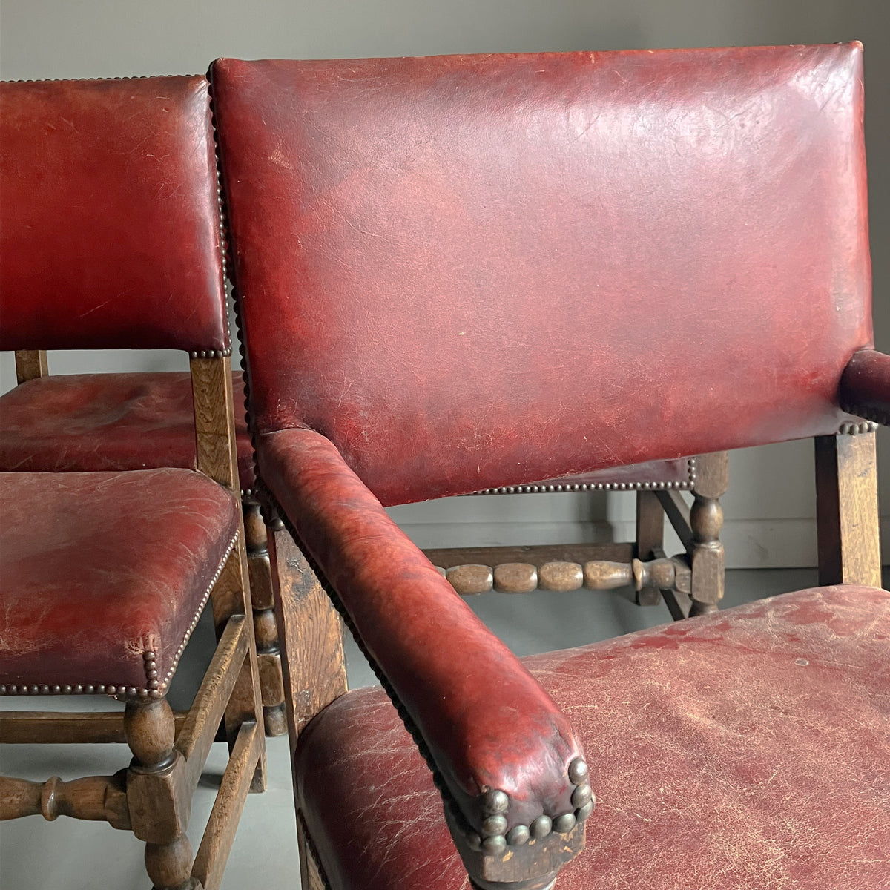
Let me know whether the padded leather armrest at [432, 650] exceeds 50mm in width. Yes.
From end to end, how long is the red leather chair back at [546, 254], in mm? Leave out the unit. 530
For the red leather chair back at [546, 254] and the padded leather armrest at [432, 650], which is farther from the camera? red leather chair back
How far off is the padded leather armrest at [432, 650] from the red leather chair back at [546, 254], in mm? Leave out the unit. 468
